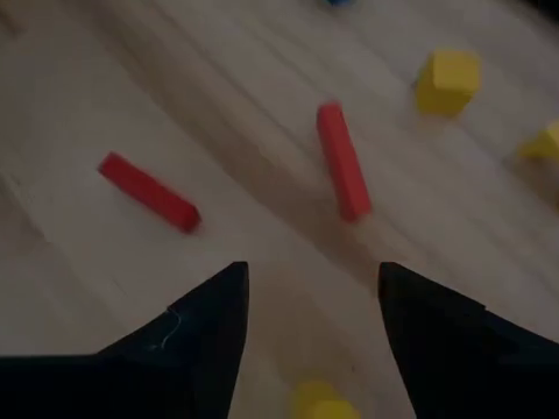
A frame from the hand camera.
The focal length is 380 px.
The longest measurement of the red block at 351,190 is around 74 millimeters.
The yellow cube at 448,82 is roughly 40 millimeters across.
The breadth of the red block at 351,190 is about 18 millimeters.
